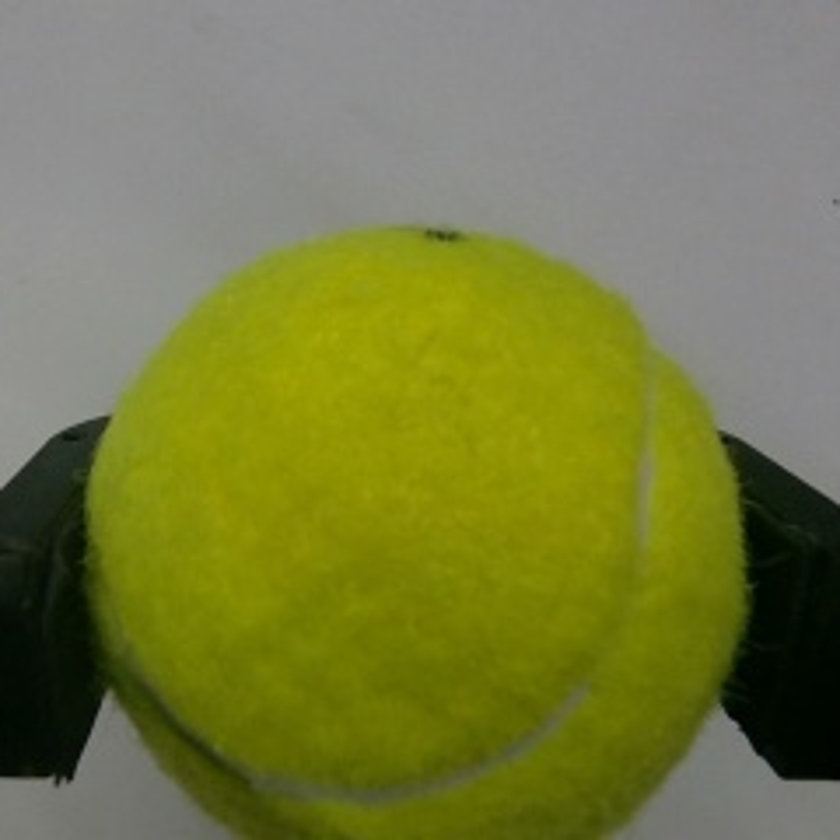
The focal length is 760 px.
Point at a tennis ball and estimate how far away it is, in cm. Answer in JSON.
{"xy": [414, 547], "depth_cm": 5.9}
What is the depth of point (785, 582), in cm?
7.3
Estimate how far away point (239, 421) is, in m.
0.064
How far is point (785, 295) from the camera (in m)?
0.206
